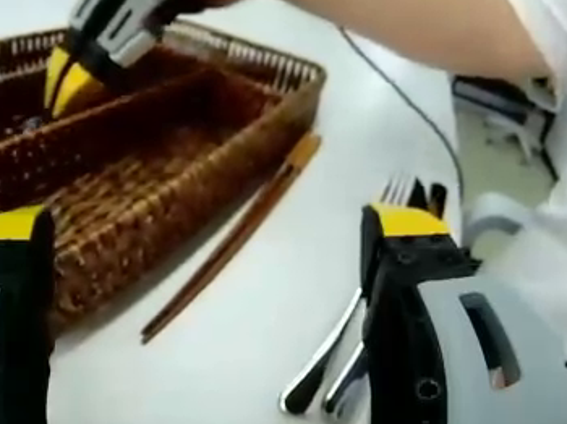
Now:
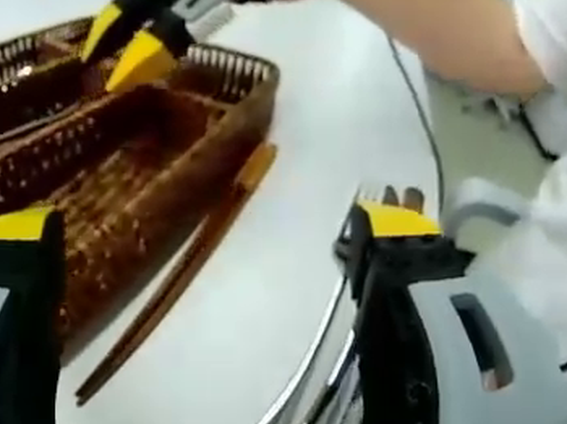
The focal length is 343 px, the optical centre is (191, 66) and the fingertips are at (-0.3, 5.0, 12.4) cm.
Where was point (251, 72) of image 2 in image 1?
[300, 72]
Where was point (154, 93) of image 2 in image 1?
[217, 79]
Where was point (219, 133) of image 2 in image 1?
[269, 120]
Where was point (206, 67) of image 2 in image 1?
[258, 65]
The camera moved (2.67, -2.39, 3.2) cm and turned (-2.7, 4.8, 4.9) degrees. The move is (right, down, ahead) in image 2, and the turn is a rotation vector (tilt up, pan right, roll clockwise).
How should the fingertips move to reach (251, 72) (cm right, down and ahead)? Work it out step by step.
Match in image 1: (300, 72)
Lens distortion: small
Corrected for the turn = (300, 72) rotated by (2.7, -4.8, -4.9) degrees = (269, 48)
Parallax in y = 48 − 72 = -24 px
Pixels from centre = 48 − 66 = -18 px
Depth = (focal length × move down − pixels from centre × move ahead) / parallax = (343 × (-2.39) − (-18) × 3.2) / (-24) = (-819.77 − (-57.6)) / (-24) = -762.17 / (-24) = 31.8 cm
Right of the camera = (x − centre x) × depth / focal length = (251 − 191) × 31.8 / 343 = 5.6 cm
Down from the camera = (y − centre y) × depth / focal length = (72 − 66) × 31.8 / 343 = 0.6 cm
Offset = (right, down, depth) − fingertips = (5.6, 0.6, 31.8) − (-0.3, 5.0, 12.4) = (5.9, -4.4, 19.4) cm
Is that point where the fingertips would close? no
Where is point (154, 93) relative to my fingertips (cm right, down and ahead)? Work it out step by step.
Match in image 1: (217, 79)
Lens distortion: small
Corrected for the turn = (217, 79) rotated by (2.7, -4.8, -4.9) degrees = (189, 62)
Parallax in x = 189 − 154 = 35 px
Pixels from centre = 189 − 191 = -2 px
Depth = (focal length × move right − pixels from centre × move ahead) / parallax = (343 × 2.67 − (-2) × 3.2) / 35 = (915.81 − (-6.4)) / 35 = 922.21 / 35 = 26.3 cm
Right of the camera = (x − centre x) × depth / focal length = (154 − 191) × 26.3 / 343 = -2.8 cm
Down from the camera = (y − centre y) × depth / focal length = (93 − 66) × 26.3 / 343 = 2.1 cm
Offset = (right, down, depth) − fingertips = (-2.8, 2.1, 26.3) − (-0.3, 5.0, 12.4) = (-2.5, -2.9, 13.9) cm
Is that point where the fingertips would close? no
